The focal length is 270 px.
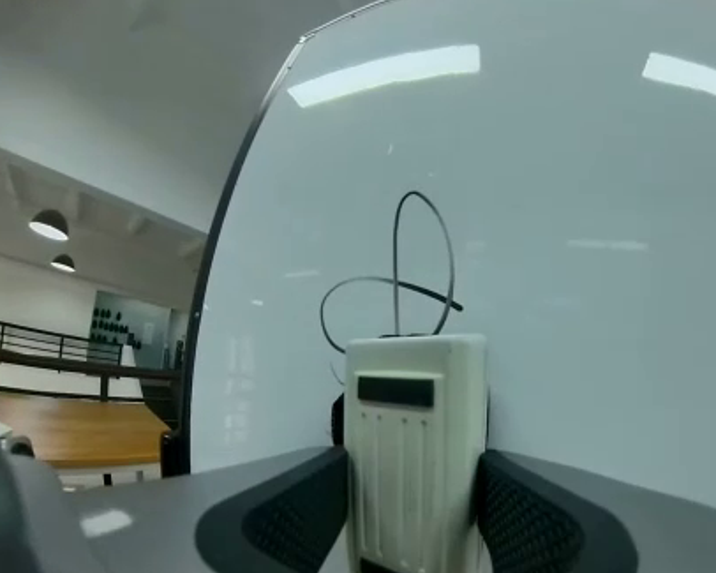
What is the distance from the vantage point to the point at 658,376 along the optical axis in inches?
2.43

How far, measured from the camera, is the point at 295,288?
179 millimetres

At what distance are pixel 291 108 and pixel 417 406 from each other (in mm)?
317

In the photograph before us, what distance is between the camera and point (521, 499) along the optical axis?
0.048m

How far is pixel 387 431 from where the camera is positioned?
85mm

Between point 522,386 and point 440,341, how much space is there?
0.049 metres

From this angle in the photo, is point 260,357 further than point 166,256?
No

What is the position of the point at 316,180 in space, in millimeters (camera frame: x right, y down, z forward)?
(-33, -80, 202)

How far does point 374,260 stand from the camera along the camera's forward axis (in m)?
0.152

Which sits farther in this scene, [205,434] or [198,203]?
[198,203]

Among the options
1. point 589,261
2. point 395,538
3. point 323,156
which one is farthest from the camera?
point 323,156

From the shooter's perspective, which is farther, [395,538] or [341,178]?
[341,178]

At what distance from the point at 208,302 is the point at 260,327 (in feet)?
0.274

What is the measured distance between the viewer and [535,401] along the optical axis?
8.8cm

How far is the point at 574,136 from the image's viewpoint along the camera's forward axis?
0.110m

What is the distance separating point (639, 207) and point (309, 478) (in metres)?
0.178

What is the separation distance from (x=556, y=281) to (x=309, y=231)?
0.154 meters

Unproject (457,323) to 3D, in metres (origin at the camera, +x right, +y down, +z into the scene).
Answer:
(0.046, 0.017, 0.116)

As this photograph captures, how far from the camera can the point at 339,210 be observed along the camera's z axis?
0.587ft

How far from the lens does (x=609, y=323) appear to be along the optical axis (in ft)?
0.262

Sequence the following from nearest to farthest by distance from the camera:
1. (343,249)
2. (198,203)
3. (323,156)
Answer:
(343,249) → (323,156) → (198,203)

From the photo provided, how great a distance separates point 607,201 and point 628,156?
3.6cm

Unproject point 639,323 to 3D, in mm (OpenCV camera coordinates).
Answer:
(115, 12, 72)
